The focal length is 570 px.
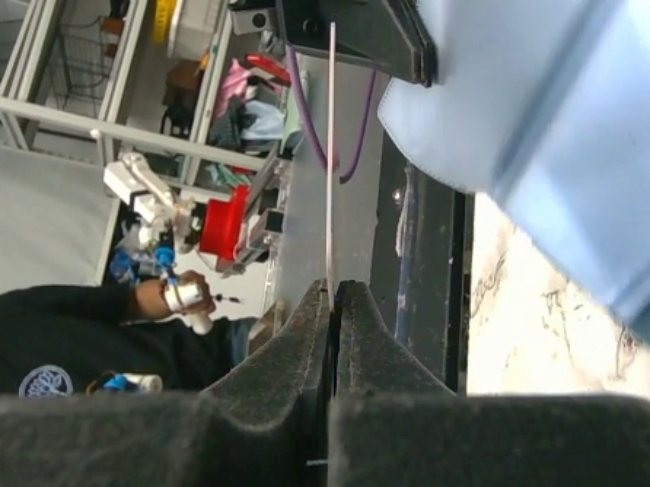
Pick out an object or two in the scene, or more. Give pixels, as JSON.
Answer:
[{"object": "tan-orange credit card", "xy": [331, 158]}]

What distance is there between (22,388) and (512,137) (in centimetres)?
103.2

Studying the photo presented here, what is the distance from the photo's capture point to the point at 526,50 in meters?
0.163

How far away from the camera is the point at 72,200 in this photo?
2.569 metres

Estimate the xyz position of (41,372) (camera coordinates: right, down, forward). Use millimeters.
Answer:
(-488, 222, 1027)

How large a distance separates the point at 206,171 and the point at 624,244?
2.278 m

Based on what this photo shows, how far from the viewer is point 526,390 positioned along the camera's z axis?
0.250 metres

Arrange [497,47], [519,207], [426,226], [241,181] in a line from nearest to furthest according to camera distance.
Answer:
[497,47] < [519,207] < [426,226] < [241,181]

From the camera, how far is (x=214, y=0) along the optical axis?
227.0 centimetres

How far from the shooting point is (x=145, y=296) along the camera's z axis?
3.839 ft

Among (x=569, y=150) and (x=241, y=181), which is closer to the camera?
(x=569, y=150)

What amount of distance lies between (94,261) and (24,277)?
277mm

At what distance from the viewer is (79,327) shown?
1108 millimetres

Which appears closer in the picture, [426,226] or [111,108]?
[426,226]

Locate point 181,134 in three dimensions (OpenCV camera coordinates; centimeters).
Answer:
(-57.4, -43.8, 232.6)

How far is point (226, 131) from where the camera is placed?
2153 mm

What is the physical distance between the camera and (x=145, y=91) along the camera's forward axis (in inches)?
92.89

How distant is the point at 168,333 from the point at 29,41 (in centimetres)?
146.5
